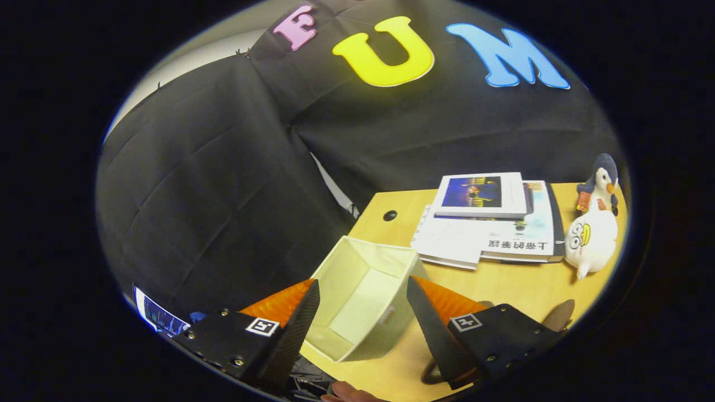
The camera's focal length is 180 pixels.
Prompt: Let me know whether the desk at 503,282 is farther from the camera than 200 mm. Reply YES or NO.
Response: YES

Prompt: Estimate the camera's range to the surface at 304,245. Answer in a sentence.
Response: Seen from the camera, the surface at 304,245 lies at a depth of 829 mm.

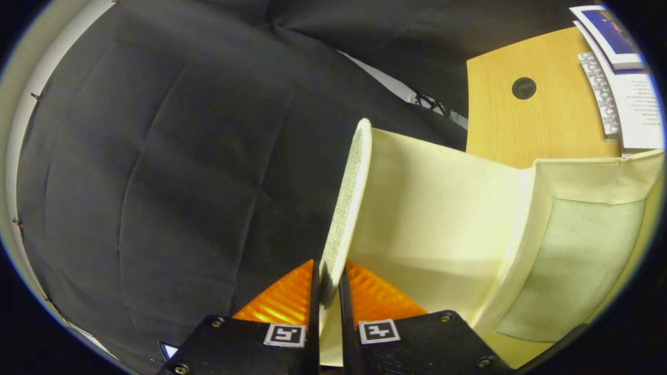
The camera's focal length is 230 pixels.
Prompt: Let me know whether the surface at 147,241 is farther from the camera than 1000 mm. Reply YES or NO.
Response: NO

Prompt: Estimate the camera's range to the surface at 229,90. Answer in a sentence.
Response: Seen from the camera, the surface at 229,90 lies at a depth of 471 mm.

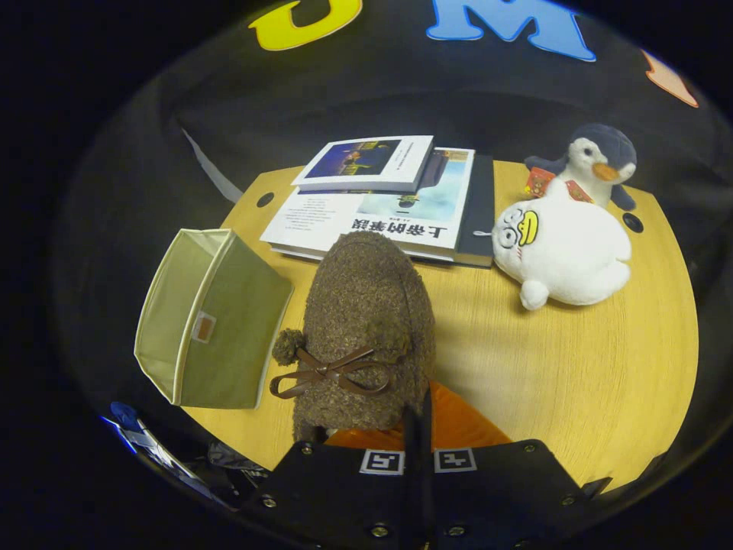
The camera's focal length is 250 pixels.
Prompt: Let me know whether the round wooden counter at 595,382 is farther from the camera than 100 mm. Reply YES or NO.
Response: YES

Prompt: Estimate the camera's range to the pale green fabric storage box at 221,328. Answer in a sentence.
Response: Seen from the camera, the pale green fabric storage box at 221,328 lies at a depth of 285 mm.

